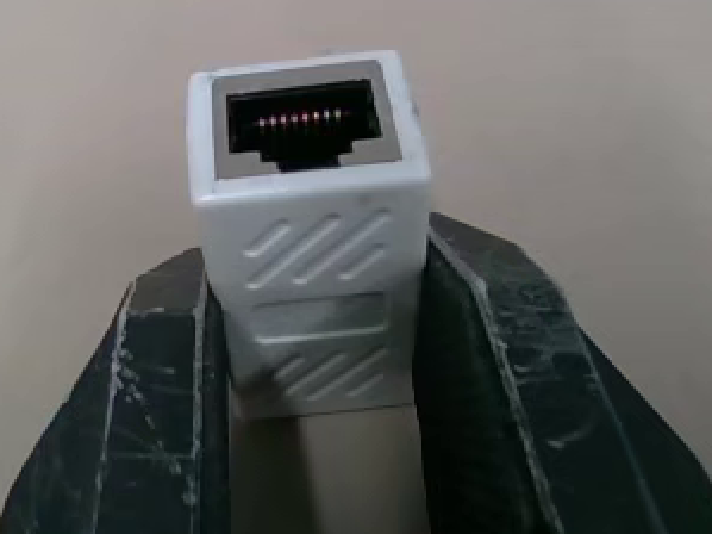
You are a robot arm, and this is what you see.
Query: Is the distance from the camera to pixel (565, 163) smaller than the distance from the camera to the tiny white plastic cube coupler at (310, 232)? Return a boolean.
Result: false
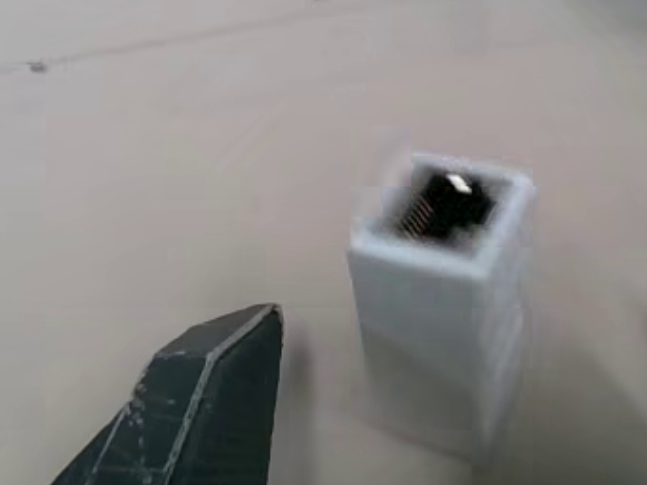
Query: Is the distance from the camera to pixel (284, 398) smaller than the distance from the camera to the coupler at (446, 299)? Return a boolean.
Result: false
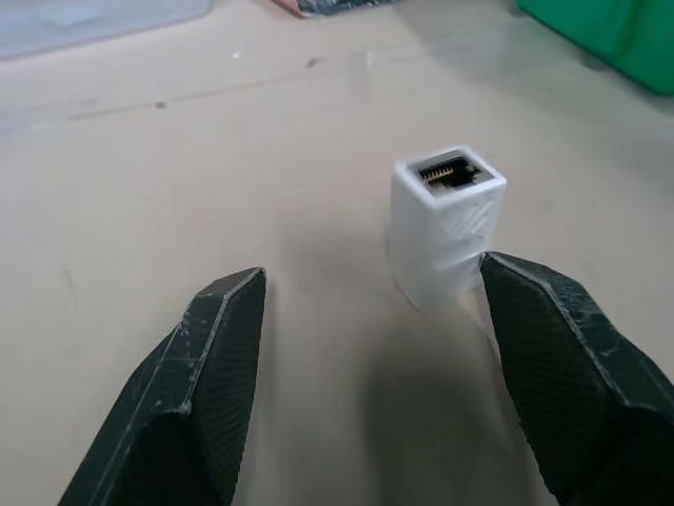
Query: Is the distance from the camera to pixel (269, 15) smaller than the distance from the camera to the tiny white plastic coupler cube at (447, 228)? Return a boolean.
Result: false
